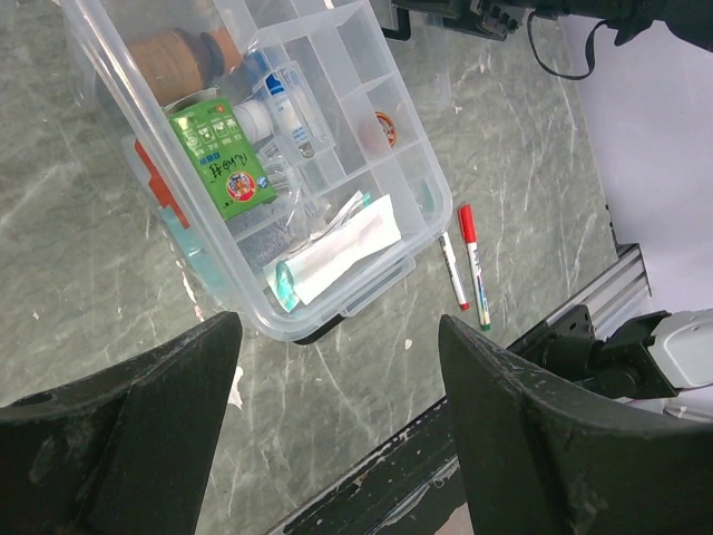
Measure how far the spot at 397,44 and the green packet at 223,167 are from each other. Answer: 310 millimeters
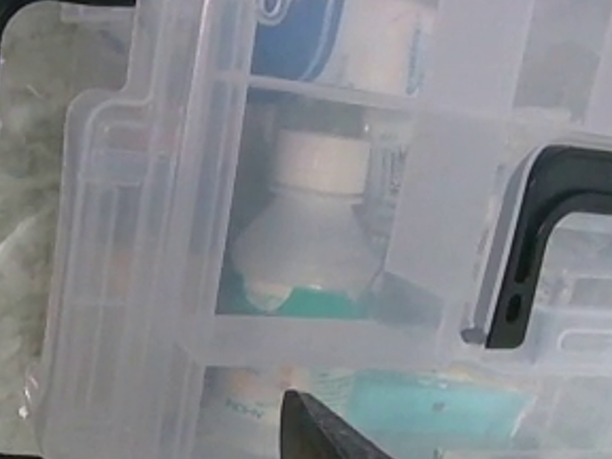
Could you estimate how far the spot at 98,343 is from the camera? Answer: The spot at 98,343 sits about 135 millimeters away.
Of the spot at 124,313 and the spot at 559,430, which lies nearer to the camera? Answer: The spot at 124,313.
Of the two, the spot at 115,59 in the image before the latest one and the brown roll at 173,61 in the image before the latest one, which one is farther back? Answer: the brown roll at 173,61 in the image before the latest one
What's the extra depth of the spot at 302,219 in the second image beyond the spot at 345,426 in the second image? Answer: Approximately 26 millimeters.
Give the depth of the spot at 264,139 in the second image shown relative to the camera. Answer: 139 millimeters.
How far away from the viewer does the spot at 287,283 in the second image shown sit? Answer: The spot at 287,283 in the second image shown sits about 148 millimeters away.
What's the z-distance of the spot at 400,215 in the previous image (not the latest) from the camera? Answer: Close to 282 millimeters.
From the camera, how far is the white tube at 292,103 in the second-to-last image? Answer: 241 millimeters or so.
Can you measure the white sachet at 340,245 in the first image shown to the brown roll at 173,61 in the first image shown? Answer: 170 millimeters or so.
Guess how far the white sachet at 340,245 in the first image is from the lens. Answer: Its depth is about 255 millimeters.
